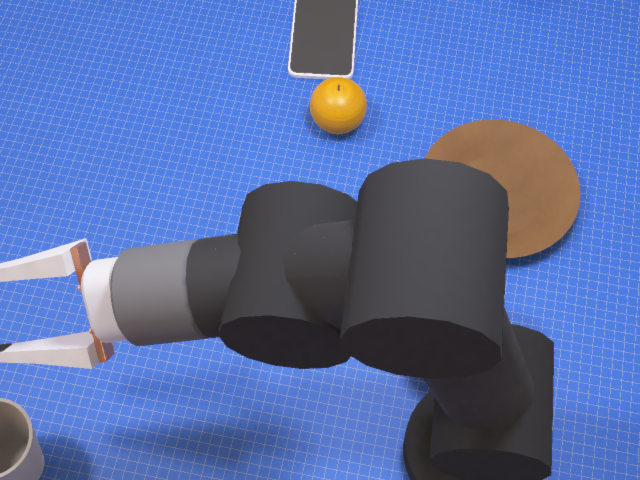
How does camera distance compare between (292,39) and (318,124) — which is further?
(292,39)

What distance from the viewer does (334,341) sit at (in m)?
0.687

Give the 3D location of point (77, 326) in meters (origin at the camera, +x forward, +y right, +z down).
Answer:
(1.004, -0.241, 0.086)

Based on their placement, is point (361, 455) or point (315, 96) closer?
point (361, 455)

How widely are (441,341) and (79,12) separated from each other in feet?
2.539

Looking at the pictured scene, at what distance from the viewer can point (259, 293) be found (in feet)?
2.208

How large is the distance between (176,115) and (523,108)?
1.267 ft

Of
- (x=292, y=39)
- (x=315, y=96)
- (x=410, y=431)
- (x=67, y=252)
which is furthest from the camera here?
(x=292, y=39)

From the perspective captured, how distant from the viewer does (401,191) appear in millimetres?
599

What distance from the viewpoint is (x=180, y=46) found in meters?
1.165

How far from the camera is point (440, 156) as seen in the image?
1.077 meters

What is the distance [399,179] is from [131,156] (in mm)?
556

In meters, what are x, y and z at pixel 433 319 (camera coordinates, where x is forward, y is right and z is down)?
(0.555, 0.062, 0.044)

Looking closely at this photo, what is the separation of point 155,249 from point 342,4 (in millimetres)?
550

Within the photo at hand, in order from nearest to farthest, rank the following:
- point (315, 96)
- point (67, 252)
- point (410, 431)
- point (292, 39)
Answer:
point (67, 252) → point (410, 431) → point (315, 96) → point (292, 39)

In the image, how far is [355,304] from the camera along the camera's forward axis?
584 mm

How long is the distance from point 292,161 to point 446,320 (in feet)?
1.846

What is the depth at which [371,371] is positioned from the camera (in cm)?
98.2

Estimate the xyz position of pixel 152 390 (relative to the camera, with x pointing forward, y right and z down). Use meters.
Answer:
(0.973, -0.161, 0.145)

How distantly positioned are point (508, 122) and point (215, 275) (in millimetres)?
500

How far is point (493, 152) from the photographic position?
109.2 cm

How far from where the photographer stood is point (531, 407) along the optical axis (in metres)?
0.774

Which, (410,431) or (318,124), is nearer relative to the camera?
(410,431)
